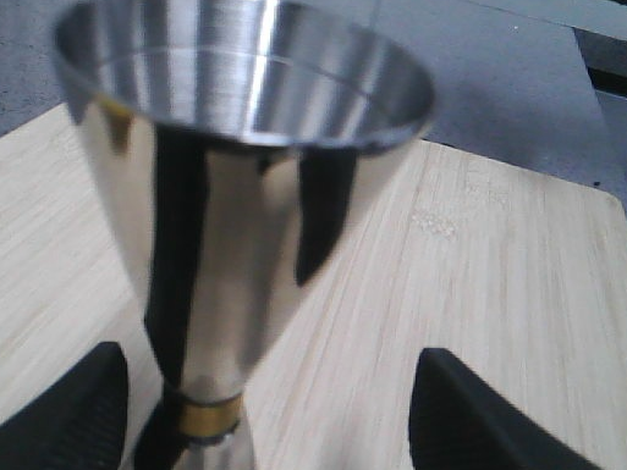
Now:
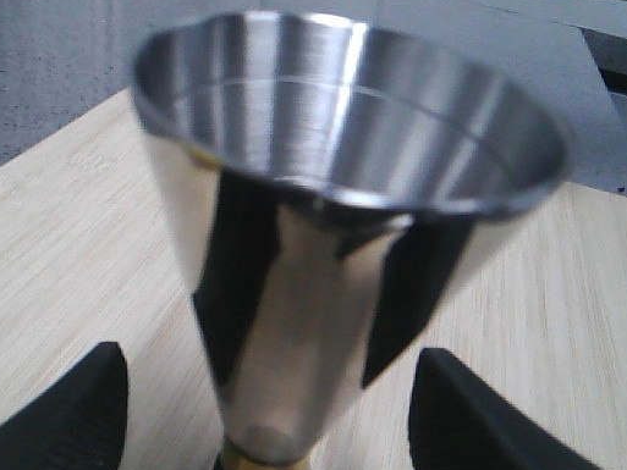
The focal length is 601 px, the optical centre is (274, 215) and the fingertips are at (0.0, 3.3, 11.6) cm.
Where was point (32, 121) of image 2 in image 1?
[20, 106]
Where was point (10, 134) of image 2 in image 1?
out of view
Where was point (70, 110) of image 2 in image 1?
[57, 96]
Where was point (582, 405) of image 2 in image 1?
[534, 383]
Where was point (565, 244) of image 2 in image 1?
[532, 232]
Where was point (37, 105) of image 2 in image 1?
[26, 91]
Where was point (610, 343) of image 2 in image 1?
[567, 325]
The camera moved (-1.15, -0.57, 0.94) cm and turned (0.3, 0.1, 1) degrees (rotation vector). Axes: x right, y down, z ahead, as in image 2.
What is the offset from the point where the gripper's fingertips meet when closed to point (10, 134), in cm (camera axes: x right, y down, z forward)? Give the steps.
Match in image 1: out of view, so can't triangulate
Depth ≈ 29.7 cm
Right of the camera = (x − centre x) × depth / focal length = (10 − 274) × 29.7 / 601 = -13.0 cm
Down from the camera = (y − centre y) × depth / focal length = (134 − 215) × 29.7 / 601 = -4.0 cm
From the fingertips = (right, down, depth) − fingertips = (-13.0, -4.0, 29.7) − (0.0, 3.3, 11.6) = (-13.0, -7.3, 18.1) cm
If I closed now, would that point be between the fingertips? no
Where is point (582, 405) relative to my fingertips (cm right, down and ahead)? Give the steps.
Match in image 1: (534, 383)
Lens distortion: small
With the camera's turn undone = (534, 383) rotated by (-0.3, -0.1, -1) degrees = (536, 382)
Parallax in x = 536 − 582 = -46 px
Pixels from centre = 536 − 274 = 262 px
Depth = (focal length × move right − pixels from centre × move ahead) / parallax = (601 × (-1.15) − 262 × 0.94) / (-46) = (-691.15 − 246.28) / (-46) = -937.43 / (-46) = 20.4 cm
Right of the camera ≈ 10.3 cm
Down from the camera ≈ 6.4 cm
From the fingertips = (right, down, depth) − fingertips = (10.3, 6.4, 20.4) − (0.0, 3.3, 11.6) = (10.3, 3.1, 8.8) cm
If I closed now, would that point be between the fingertips? no
